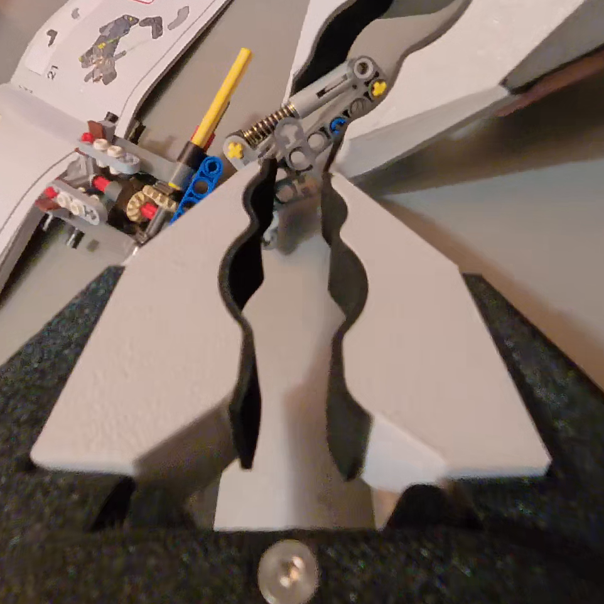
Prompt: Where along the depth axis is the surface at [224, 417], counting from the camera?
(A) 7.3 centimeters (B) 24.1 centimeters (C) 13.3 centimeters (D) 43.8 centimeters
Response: (A)

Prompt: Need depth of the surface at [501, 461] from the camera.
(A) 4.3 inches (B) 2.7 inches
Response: (B)

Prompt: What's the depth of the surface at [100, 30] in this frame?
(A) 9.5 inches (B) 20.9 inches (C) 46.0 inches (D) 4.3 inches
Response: (A)

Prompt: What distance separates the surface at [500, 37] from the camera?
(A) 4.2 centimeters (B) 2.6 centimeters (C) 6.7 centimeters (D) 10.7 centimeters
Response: (D)

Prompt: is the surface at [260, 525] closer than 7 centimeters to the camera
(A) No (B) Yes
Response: (A)

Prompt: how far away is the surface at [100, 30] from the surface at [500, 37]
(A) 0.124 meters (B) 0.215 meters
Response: (B)

